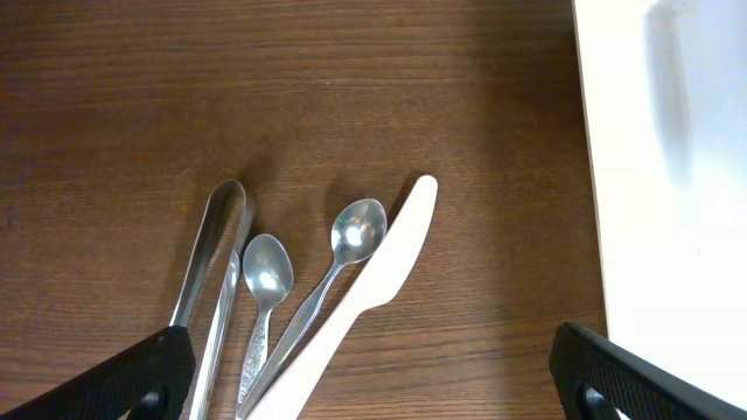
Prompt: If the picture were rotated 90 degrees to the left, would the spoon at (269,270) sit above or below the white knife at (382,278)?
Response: Below

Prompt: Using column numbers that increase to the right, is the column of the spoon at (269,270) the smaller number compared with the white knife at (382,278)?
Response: Yes

